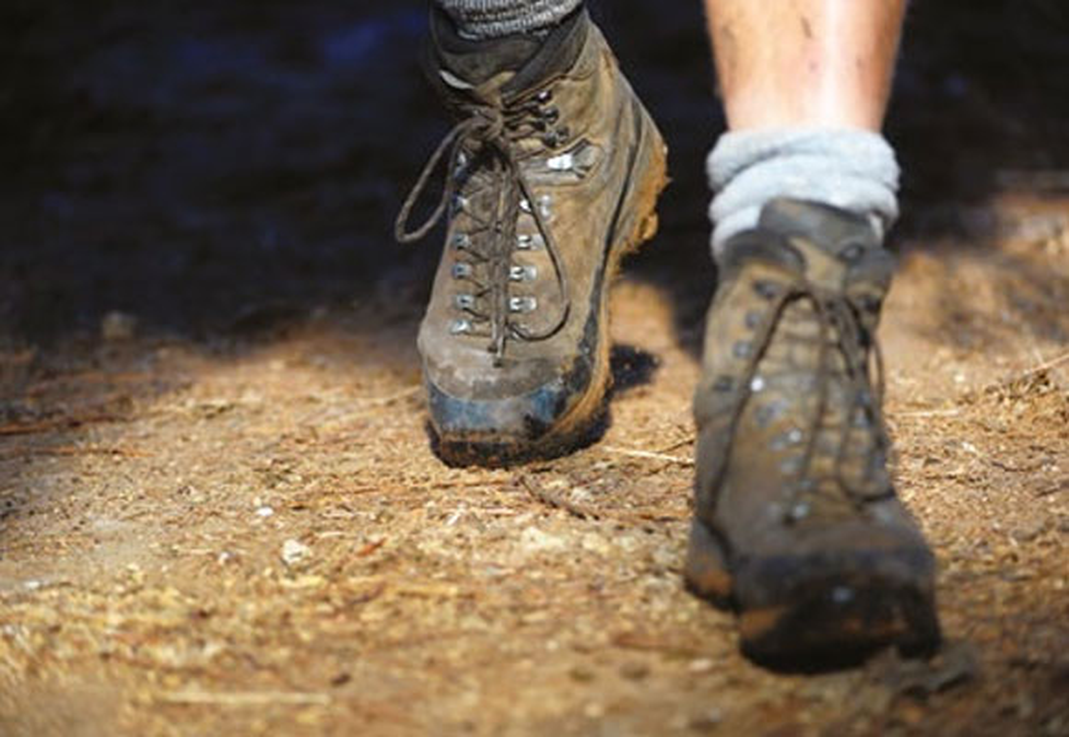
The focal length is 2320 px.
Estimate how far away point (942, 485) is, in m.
1.362
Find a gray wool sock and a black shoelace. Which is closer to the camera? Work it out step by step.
Gray wool sock: pixel (800, 175), depth: about 123.5 cm
Black shoelace: pixel (505, 210), depth: about 143.5 cm
Comparison: 123.5 < 143.5
Closer: gray wool sock
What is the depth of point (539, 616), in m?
1.193
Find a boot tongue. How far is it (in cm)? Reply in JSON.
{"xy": [828, 242], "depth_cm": 119.2}
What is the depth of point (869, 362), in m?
1.179
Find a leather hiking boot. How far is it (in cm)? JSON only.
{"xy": [804, 450], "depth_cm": 117.0}
